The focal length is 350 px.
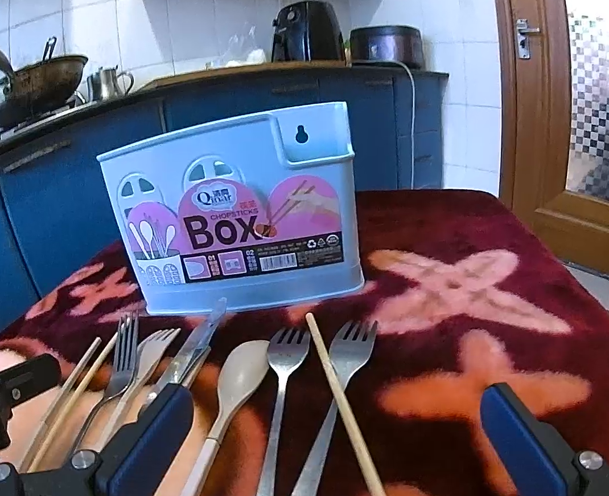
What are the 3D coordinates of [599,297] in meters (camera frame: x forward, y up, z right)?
(0.986, -0.160, 1.139)

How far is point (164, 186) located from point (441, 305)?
0.21 meters

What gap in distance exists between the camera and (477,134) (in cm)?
135.6

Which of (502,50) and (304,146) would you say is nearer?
(304,146)

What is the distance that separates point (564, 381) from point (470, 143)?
4.933 feet

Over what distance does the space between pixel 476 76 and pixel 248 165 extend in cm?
145.6

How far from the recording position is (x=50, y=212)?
0.55m

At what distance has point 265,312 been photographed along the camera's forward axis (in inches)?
9.67

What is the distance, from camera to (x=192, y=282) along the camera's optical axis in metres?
0.26

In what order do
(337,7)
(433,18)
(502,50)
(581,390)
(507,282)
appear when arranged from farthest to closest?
(337,7) → (433,18) → (502,50) → (507,282) → (581,390)

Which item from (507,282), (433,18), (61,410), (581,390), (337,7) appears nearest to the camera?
(581,390)

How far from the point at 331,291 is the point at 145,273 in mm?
151

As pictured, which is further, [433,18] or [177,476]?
[433,18]

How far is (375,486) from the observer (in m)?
0.11

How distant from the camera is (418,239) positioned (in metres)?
0.33

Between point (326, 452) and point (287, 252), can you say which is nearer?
point (326, 452)

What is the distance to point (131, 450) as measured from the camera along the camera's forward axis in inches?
2.71

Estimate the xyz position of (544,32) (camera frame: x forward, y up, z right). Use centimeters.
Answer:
(93.5, 89.0, 89.9)

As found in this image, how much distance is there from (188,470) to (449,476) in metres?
0.12

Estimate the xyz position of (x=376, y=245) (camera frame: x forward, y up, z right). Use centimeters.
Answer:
(33.2, 0.3, 6.9)

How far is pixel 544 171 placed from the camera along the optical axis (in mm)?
1179

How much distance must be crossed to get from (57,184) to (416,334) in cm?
68.4

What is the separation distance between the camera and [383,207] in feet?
1.42
